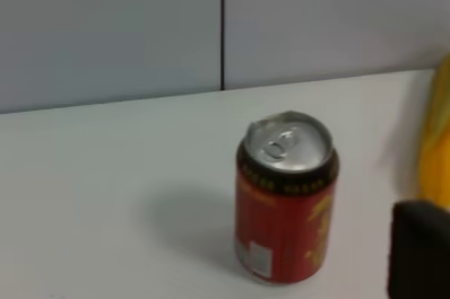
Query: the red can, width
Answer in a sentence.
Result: The red can has a width of 5.8 centimeters.
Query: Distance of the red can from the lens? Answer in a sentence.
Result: The distance between the camera and the red can comes out to 40.3 centimeters.
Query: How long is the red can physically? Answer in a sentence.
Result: A ruler laid along the red can would read about 11.8 centimeters.
